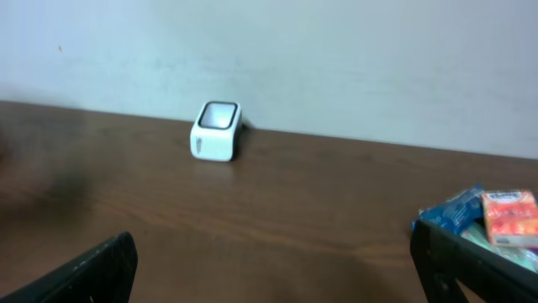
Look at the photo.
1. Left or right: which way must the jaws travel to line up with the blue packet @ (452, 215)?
Right
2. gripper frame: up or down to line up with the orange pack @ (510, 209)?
Down
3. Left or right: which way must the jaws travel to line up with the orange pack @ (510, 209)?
Right
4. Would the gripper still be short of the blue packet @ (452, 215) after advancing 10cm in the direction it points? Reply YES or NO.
YES
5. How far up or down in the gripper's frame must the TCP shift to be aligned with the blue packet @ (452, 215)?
Down 163mm
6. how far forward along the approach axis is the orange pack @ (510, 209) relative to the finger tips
Approximately 228mm
